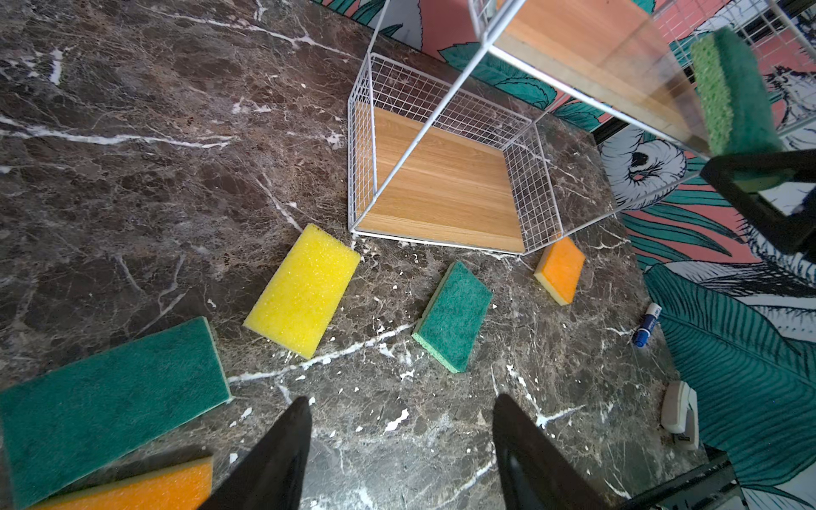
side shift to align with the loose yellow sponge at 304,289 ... Left: 9.2 cm.
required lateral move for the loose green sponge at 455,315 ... Right.
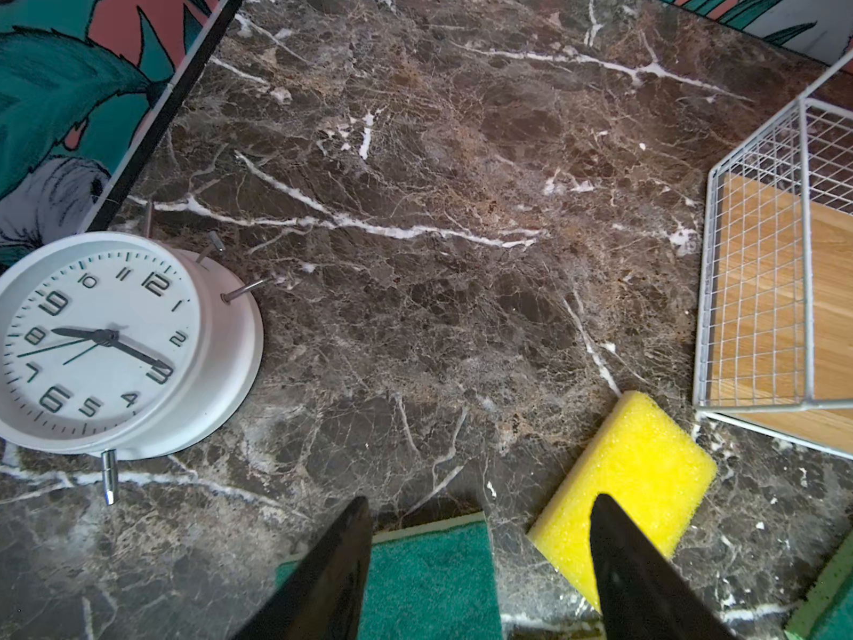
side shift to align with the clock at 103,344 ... Left: 18.6 cm.
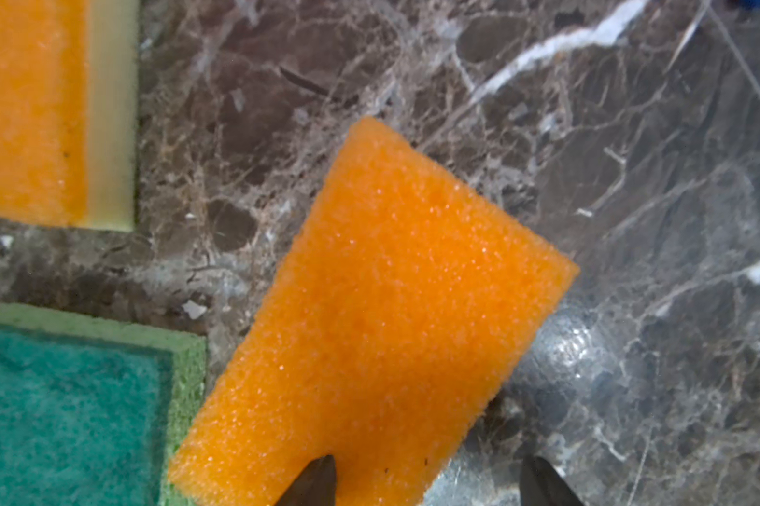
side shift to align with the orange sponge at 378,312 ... Left: 1.3 cm.
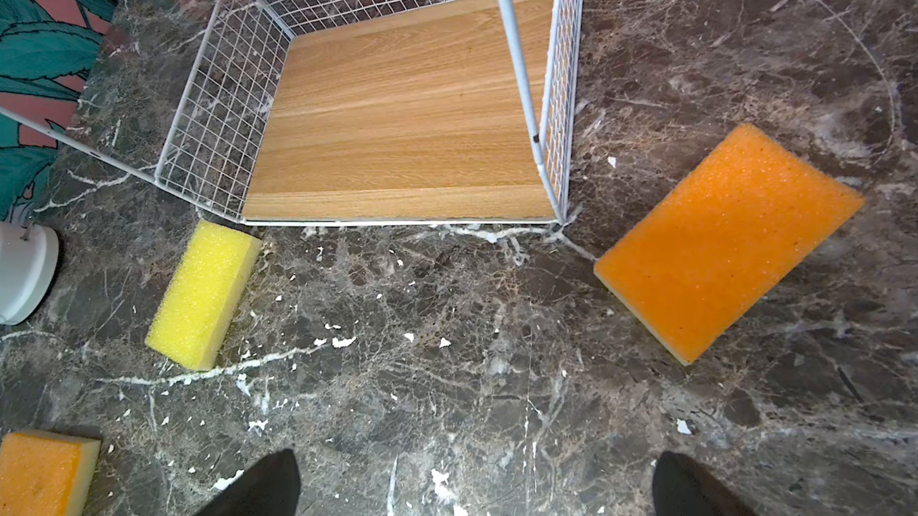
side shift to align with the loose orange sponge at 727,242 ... Right: 14.1 cm.
